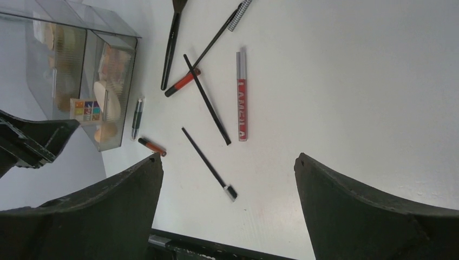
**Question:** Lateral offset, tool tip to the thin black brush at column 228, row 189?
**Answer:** Left 0.3 centimetres

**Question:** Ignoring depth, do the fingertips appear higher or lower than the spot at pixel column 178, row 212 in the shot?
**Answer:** Higher

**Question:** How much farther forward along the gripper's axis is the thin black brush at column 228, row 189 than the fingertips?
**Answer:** 9.1 centimetres

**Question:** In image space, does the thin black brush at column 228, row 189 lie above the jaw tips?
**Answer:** No

